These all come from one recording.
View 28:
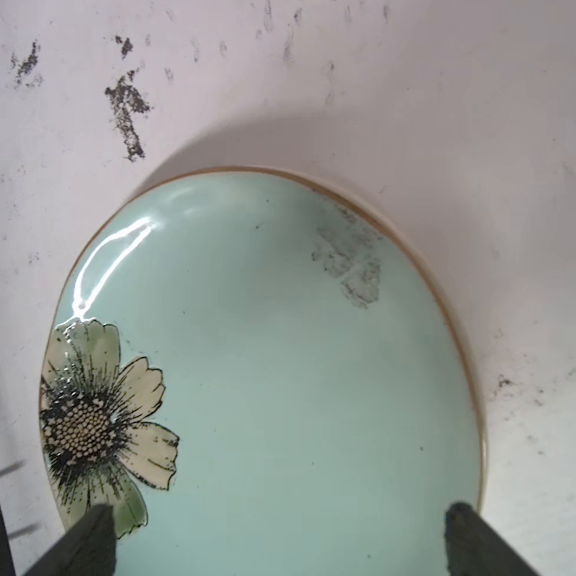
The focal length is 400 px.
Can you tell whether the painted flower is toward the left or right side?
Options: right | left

left

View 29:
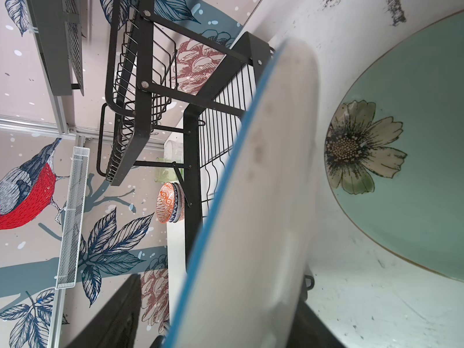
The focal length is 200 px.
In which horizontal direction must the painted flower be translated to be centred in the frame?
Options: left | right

left

